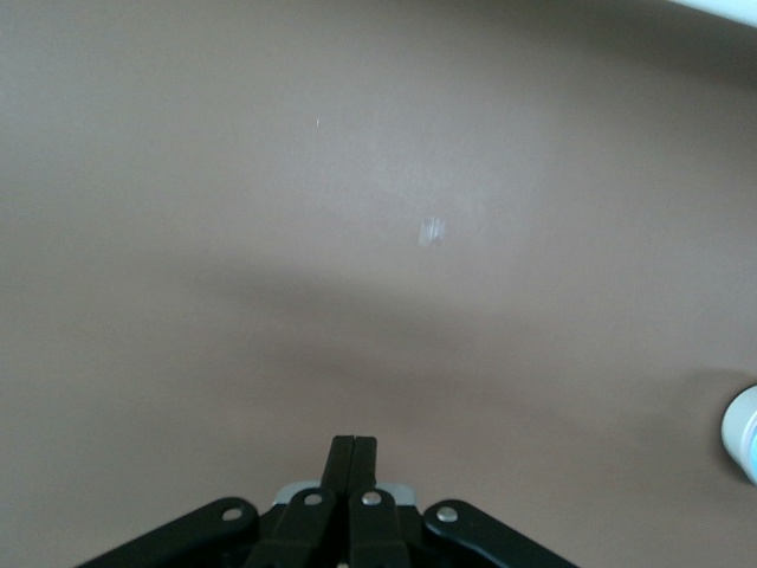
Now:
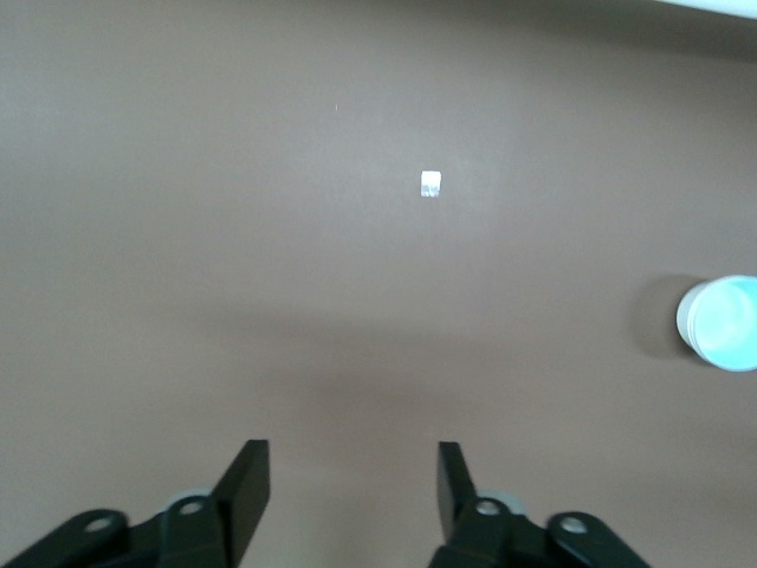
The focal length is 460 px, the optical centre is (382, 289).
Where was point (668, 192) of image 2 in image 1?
[731, 267]
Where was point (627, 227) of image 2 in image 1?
[674, 307]
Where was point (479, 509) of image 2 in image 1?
on the gripper
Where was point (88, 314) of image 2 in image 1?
out of view
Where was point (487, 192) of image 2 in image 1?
[504, 248]
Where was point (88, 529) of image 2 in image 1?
on the gripper
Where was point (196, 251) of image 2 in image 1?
[122, 291]
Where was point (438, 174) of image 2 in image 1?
[442, 220]
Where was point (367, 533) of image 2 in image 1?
out of view
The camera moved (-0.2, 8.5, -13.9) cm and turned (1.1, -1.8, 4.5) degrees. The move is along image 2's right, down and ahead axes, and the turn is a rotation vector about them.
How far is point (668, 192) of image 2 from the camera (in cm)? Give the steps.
Match in image 1: (731, 267)
Lens distortion: small
Corrected for the turn = (731, 267) rotated by (-1.1, 1.8, -4.5) degrees = (751, 247)
Parallax in x = 751 − 668 = 83 px
Pixels from centre = 751 − 382 = 369 px
Depth = (focal length × move right − pixels from centre × move ahead) / parallax = (460 × (-0.2) − 369 × (-13.9)) / 83 = (-92 − (-5129.1)) / 83 = 5037.1 / 83 = 60.7 cm
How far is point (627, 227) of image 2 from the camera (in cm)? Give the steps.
Match in image 1: (674, 307)
Lens distortion: small
Corrected for the turn = (674, 307) rotated by (-1.1, 1.8, -4.5) degrees = (696, 292)
Parallax in x = 696 − 627 = 69 px
Pixels from centre = 696 − 382 = 314 px
Depth = (focal length × move right − pixels from centre × move ahead) / parallax = (460 × (-0.2) − 314 × (-13.9)) / 69 = (-92 − (-4364.6)) / 69 = 4272.6 / 69 = 61.9 cm
